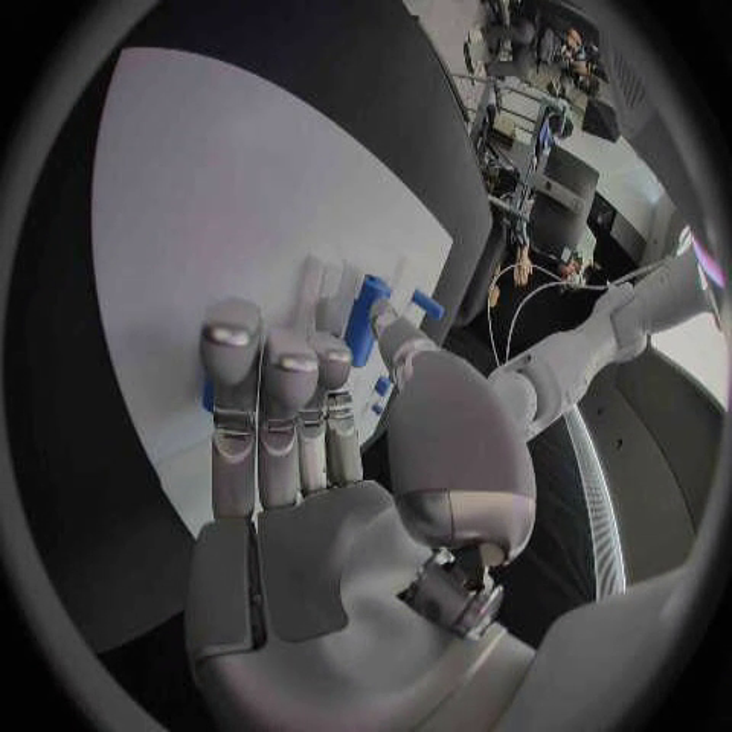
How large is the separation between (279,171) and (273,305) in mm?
64

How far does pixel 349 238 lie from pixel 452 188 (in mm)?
182

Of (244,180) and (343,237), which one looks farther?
(343,237)

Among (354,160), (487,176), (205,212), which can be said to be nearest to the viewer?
(205,212)

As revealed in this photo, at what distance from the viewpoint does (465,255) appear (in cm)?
40.2

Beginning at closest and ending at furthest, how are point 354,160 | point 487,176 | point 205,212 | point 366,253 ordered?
point 205,212
point 354,160
point 366,253
point 487,176

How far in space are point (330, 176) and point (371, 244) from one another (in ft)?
0.206

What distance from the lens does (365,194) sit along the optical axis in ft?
0.418

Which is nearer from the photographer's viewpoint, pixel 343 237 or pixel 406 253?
pixel 343 237

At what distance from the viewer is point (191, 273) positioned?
7.5 centimetres

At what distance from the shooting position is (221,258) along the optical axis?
0.084m

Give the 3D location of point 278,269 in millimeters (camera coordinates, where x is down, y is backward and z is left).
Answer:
(-46, -112, 49)

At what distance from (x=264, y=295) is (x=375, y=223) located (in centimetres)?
9.8

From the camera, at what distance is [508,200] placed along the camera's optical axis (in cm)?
106.8

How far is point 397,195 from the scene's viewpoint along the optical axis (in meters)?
0.150

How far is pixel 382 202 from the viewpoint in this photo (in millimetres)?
142

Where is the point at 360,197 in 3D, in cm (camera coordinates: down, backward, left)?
(-9.5, -12.7, -0.1)

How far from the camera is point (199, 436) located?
0.384ft

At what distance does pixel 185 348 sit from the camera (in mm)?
88

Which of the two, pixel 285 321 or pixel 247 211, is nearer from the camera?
pixel 247 211

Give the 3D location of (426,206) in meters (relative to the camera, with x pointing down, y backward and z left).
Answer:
(-0.141, -0.195, -0.074)

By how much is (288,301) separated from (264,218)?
0.155 feet

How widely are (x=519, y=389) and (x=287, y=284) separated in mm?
327
